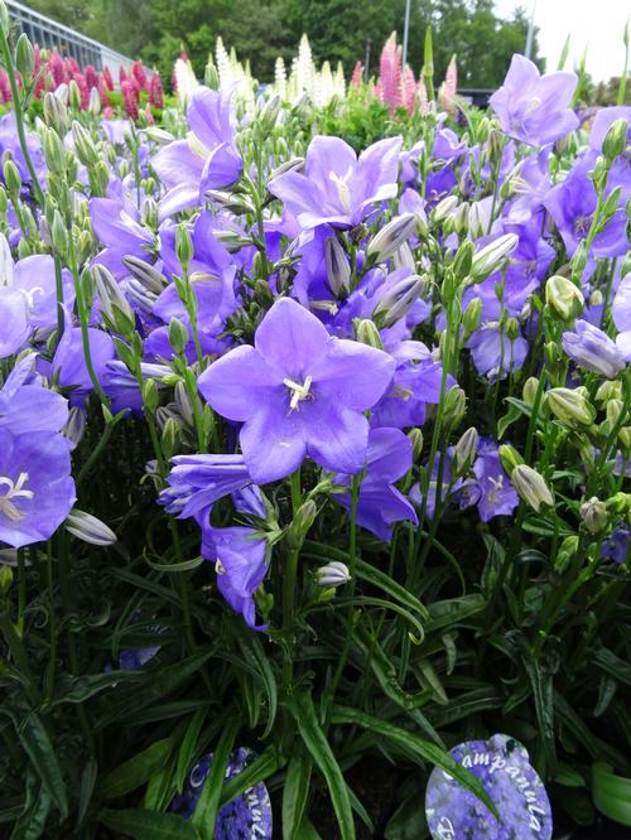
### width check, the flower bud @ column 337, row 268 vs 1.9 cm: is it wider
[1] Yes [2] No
[2] No

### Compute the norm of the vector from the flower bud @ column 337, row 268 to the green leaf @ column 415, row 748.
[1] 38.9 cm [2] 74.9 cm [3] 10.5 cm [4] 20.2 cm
[4] 20.2 cm

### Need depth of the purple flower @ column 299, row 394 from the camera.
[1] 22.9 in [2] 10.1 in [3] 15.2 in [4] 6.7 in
[3] 15.2 in

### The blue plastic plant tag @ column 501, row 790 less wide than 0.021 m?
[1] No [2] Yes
[1] No

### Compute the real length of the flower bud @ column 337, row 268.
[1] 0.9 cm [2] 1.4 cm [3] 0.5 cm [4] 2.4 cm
[4] 2.4 cm

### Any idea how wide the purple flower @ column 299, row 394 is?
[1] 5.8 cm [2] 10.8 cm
[1] 5.8 cm

